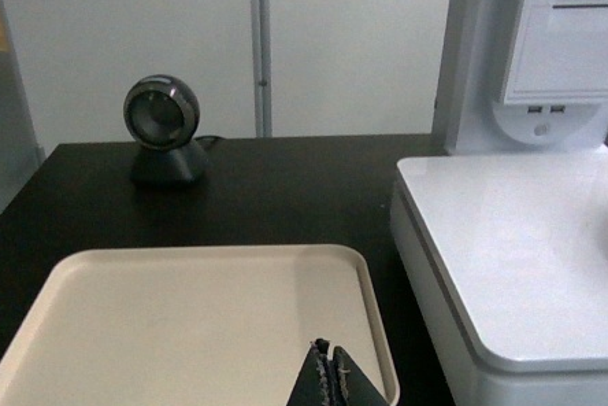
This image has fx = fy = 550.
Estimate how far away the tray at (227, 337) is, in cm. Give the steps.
True span ≈ 30.4 cm
Edge pixels: (11, 342), (384, 335)
Span in pixels = √((384 - 11)² + (342 - 335)²) = 373 px
Distance = focal length × true span / span in pixels = 550 × 30.4 / 373 = 44.8 cm
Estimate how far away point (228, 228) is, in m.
0.615
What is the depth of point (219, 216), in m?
0.641
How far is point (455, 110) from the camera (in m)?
0.620
